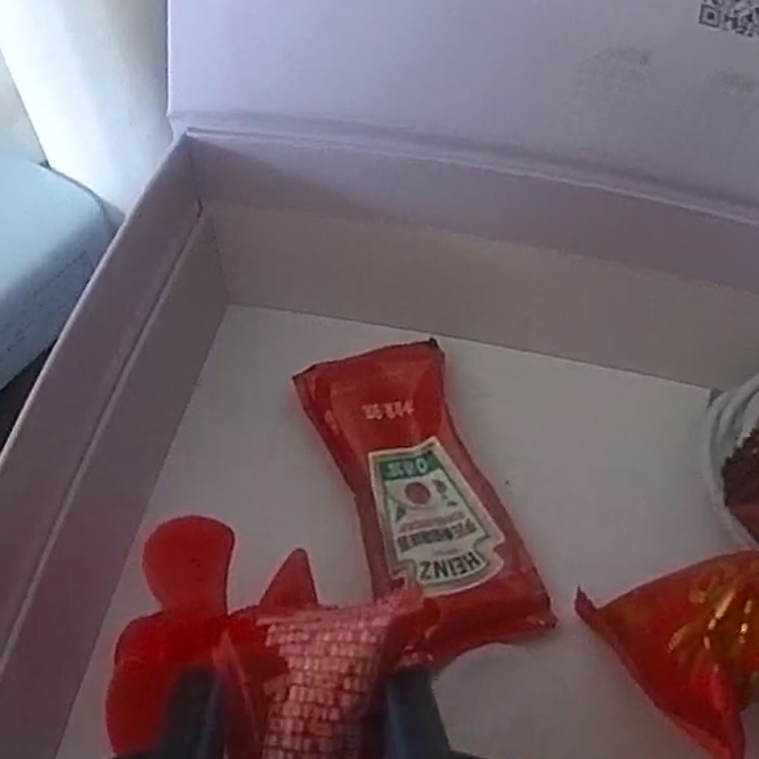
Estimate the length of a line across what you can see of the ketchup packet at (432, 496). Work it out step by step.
Physical span ~ 2.8 cm
Opposite edges: (360, 529), (482, 475)
Span in the image = sqrt((482 - 360)**2 + (529 - 475)**2) = 133 px
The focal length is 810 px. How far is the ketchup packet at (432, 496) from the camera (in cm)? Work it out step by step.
Distance = focal length * physical span / span in the image = 810 * 2.8 / 133 = 17.1 cm
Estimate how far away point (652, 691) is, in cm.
13.0
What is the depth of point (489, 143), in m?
0.15
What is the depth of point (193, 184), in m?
0.17
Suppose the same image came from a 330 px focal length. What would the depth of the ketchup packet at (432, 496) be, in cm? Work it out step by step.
Distance = focal length * physical span / span in the image = 330 * 2.8 / 133 = 6.9 cm
